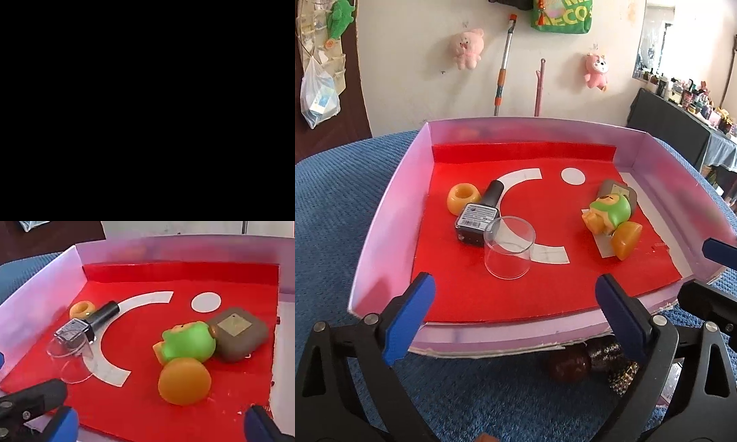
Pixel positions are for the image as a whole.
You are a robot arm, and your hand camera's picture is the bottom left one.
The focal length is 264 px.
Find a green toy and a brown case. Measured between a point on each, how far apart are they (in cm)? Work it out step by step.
Green toy: at (188, 342), depth: about 19.1 cm
Brown case: at (239, 334), depth: about 20.9 cm
Difference in the image plane: about 4.5 cm
Depth difference = 20.9 - 19.1 = 1.8 cm
Total distance = sqrt(difference in the image plane^2 + depth difference^2) = sqrt(4.5^2 + 1.8^2) = 4.8 cm
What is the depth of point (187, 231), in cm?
131.1
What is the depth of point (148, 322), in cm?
27.8
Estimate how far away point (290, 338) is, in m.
0.221
